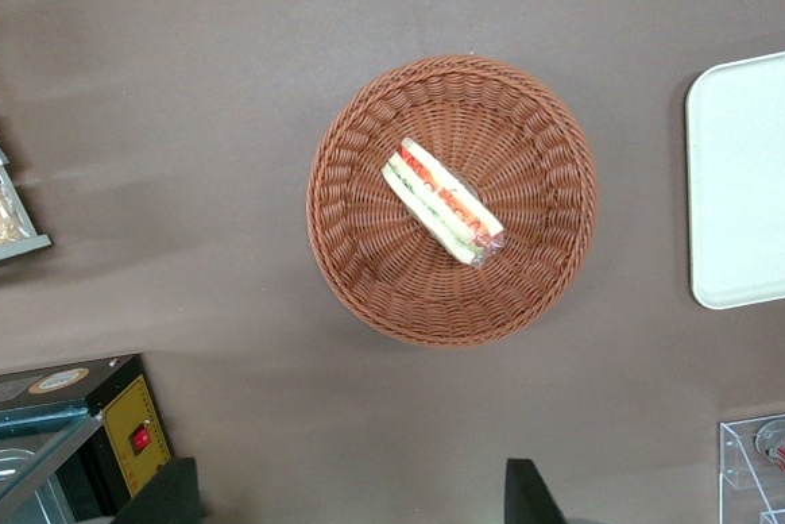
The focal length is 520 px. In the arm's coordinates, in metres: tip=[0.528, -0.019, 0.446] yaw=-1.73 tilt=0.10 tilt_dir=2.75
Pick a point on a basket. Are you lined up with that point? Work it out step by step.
Basket: pixel (363, 258)
Going straight down, the gripper lands at: (390, 242)
Gap right in the picture ~ -0.031 m
Gap up in the picture ~ -0.018 m
Picture right, in the arm's axes = (cos(yaw), sin(yaw)) = (cos(-1.73), sin(-1.73)) = (-0.159, -0.987)
Picture up, in the arm's axes = (-sin(yaw), cos(yaw)) = (0.987, -0.159)
Move = gap right * picture right + gap up * picture up = -0.031 * (-0.159, -0.987) + (-0.018) * (0.987, -0.159) = (-0.013, 0.033) m
New position = tip + move = (0.528, -0.019) + (-0.013, 0.033) = (0.515, 0.014) m
Length of the move = sqrt((-0.013)**2 + 0.033**2) = 0.035 m
Lined up (within 0.02 m)? 0.035 >= 0.02, so no
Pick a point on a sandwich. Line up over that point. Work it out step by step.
Sandwich: pixel (443, 201)
Going straight down, the gripper lands at: (390, 242)
Gap right in the picture ~ 0.052 m
Gap up in the picture ~ 0.051 m
Picture right, in the arm's axes = (cos(yaw), sin(yaw)) = (cos(-1.73), sin(-1.73)) = (-0.159, -0.987)
Picture up, in the arm's axes = (-sin(yaw), cos(yaw)) = (0.987, -0.159)
Move = gap right * picture right + gap up * picture up = 0.052 * (-0.159, -0.987) + 0.051 * (0.987, -0.159) = (0.042, -0.059) m
New position = tip + move = (0.528, -0.019) + (0.042, -0.059) = (0.570, -0.078) m
Length of the move = sqrt(0.042**2 + (-0.059)**2) = 0.072 m
Lined up before moving (within 0.02 m)? 0.072 >= 0.02, so no
